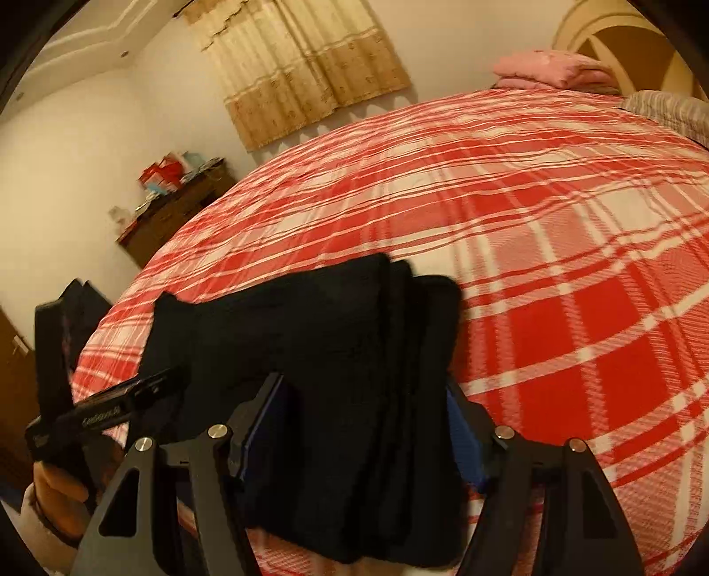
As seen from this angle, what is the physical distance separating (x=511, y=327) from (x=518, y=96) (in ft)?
3.074

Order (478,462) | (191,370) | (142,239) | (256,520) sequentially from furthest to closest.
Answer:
(142,239), (191,370), (256,520), (478,462)

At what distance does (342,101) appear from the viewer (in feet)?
5.501

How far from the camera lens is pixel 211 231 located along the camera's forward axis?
53.0cm

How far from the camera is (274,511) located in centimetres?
8.6

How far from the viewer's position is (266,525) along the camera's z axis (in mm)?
84

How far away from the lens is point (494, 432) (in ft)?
0.228

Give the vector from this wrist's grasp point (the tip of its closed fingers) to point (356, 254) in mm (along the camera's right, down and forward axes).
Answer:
(-2, -74, 79)

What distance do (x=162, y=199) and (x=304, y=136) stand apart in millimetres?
1276

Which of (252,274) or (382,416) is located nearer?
(382,416)

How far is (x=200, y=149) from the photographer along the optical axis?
6.745 feet

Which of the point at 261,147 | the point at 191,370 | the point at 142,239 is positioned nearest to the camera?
the point at 191,370

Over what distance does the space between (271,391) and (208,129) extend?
2.850 m

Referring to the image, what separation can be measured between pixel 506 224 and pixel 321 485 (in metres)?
0.186

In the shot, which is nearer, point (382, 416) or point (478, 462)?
point (478, 462)

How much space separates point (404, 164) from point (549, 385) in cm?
33.4

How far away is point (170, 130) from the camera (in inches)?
73.67

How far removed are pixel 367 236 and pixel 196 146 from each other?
2.862 meters

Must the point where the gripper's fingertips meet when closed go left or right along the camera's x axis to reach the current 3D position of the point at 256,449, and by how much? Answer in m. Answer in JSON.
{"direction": "left", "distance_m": 0.033}

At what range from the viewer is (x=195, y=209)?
1887mm

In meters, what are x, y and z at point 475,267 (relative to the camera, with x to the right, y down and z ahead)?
(0.070, -0.022, 0.150)

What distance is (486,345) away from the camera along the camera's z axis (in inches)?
4.58

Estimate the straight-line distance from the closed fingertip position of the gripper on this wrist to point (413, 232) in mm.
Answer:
122

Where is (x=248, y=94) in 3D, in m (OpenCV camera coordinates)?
(-0.919, -1.765, 1.637)

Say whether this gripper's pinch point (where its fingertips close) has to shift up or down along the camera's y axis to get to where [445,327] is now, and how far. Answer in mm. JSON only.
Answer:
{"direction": "up", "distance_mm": 26}

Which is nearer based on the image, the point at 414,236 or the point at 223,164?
the point at 414,236

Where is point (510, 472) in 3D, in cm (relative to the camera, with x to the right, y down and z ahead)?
(3.9, 4.3, 5.2)
